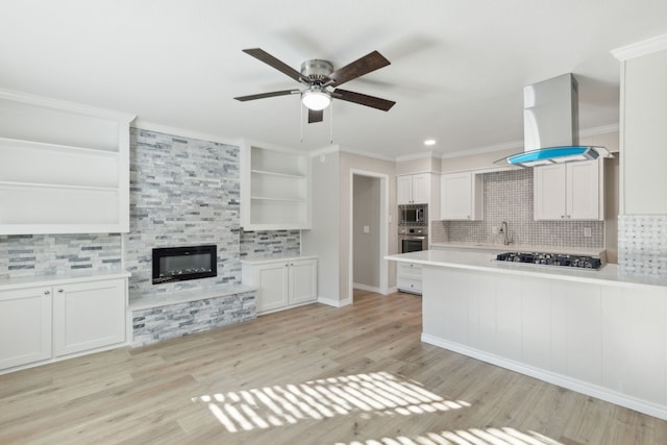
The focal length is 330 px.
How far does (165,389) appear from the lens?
264 cm

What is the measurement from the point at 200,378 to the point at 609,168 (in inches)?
210

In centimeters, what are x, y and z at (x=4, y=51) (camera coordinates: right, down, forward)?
(-229, -119, 229)

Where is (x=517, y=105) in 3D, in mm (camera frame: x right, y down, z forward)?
(1832, -1162, 3277)

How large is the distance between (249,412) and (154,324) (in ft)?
6.21

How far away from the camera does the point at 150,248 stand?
155 inches

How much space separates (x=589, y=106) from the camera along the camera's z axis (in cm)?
334

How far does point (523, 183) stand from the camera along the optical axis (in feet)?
16.9

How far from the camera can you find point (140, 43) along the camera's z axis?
218 cm

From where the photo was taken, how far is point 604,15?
1856mm

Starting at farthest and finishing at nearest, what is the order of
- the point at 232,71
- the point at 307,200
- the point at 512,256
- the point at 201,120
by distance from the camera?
the point at 307,200, the point at 201,120, the point at 512,256, the point at 232,71

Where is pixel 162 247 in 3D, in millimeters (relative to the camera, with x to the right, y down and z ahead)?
(-2102, 307, 4035)

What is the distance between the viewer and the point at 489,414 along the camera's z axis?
228cm

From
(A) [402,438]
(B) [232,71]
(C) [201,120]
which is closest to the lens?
(A) [402,438]

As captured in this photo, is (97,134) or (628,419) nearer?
(628,419)

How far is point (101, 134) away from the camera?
12.1ft

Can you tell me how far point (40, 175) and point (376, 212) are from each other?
15.1 feet

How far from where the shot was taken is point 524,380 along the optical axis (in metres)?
2.74

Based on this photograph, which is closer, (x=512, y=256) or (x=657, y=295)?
(x=657, y=295)

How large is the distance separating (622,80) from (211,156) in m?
4.28

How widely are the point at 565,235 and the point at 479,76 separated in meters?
3.26

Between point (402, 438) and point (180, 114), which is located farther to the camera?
point (180, 114)

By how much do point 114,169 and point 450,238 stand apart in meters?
5.23
